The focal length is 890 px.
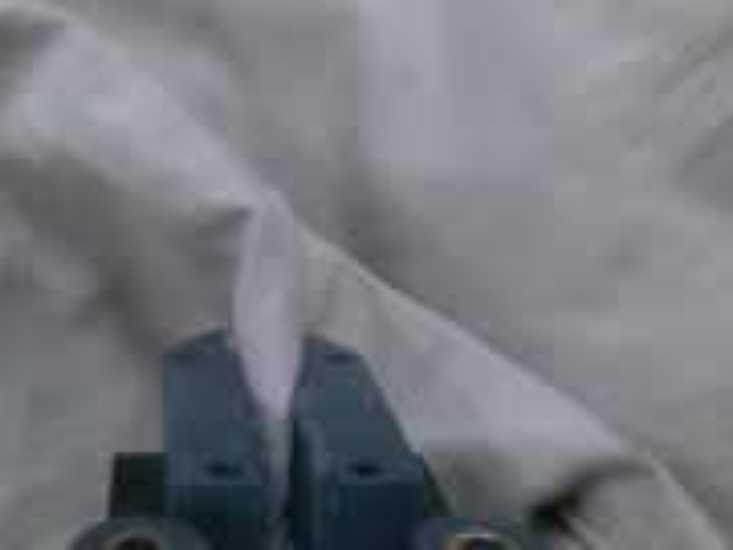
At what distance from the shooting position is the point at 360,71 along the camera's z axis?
0.589 ft

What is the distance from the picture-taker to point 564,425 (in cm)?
11.2

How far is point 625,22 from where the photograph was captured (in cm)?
18.4

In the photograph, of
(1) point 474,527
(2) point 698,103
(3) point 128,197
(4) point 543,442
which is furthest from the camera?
(2) point 698,103

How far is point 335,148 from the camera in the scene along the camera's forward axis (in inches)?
6.85

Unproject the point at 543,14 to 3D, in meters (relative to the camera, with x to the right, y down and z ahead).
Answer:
(0.033, -0.050, 0.187)

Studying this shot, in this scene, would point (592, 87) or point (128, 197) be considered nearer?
point (128, 197)

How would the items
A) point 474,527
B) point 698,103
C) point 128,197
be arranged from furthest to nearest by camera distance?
point 698,103 → point 128,197 → point 474,527

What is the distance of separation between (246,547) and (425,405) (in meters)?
0.048

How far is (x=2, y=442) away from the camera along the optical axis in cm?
12.1

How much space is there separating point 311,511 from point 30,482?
58mm

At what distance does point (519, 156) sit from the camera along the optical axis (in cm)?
17.1

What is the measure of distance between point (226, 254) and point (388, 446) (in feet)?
0.172

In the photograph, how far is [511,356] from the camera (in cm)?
14.2

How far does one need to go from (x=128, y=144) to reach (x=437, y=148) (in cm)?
6.0

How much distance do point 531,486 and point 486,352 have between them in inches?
1.20

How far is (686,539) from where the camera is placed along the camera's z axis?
10.4 centimetres

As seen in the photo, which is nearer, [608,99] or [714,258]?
[714,258]

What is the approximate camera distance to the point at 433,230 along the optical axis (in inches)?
6.40

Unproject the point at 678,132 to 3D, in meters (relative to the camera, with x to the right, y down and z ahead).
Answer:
(0.051, -0.024, 0.167)

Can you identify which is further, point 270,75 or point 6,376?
point 270,75

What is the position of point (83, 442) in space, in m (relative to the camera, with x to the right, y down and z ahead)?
(-0.041, 0.024, 0.124)

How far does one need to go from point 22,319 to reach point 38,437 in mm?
21
